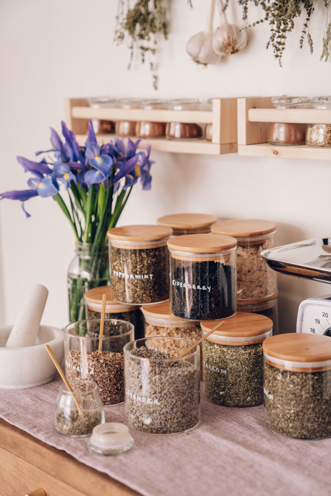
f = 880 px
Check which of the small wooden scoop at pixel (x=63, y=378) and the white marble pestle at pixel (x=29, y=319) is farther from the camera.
The white marble pestle is further.

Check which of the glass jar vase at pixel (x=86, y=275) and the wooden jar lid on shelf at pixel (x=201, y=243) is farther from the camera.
The glass jar vase is further.

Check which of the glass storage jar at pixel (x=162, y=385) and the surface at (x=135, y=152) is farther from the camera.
The surface at (x=135, y=152) is further.

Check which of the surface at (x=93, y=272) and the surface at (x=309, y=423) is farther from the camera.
The surface at (x=93, y=272) is further.

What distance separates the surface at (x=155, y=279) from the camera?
1.29 m.

